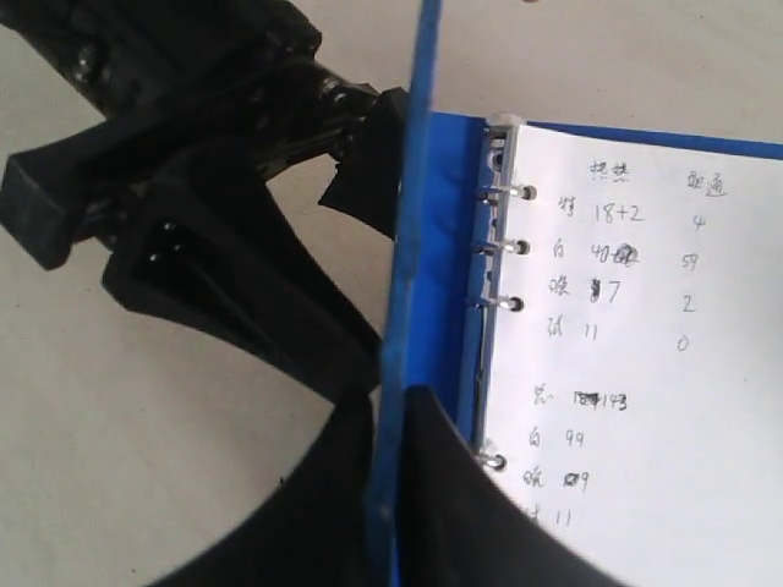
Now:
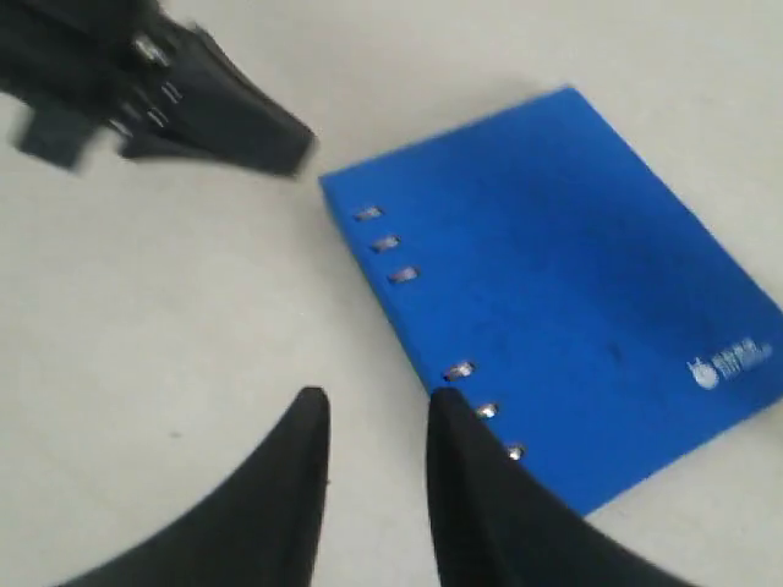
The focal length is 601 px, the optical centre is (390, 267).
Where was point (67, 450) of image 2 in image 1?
[186, 463]
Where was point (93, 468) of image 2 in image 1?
[208, 490]
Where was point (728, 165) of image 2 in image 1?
out of view
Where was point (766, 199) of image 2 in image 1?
out of view
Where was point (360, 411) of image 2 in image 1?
hidden
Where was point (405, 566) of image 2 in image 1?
out of view
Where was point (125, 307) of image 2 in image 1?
hidden
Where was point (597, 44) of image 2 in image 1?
out of view
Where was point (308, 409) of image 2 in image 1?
on the gripper
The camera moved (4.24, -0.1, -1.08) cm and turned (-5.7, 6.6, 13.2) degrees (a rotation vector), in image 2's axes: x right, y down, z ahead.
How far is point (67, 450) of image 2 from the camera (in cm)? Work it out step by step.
In image 1: (186, 463)
Lens distortion: small
Corrected for the turn = (186, 463) rotated by (5.7, -6.6, -13.2) degrees = (159, 455)
Parallax in x = 159 - 67 = 92 px
Pixels from centre = 159 - 390 = -231 px
Depth = (focal length * move right - pixels from centre * move ahead) / parallax = (601 * 4.24 - (-231) * (-1.08)) / 92 = (2548.24 - 249.48) / 92 = 2298.76 / 92 = 25.0 cm
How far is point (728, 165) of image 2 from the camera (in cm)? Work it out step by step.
In image 1: out of view, so can't triangulate
Depth ~ 30.5 cm
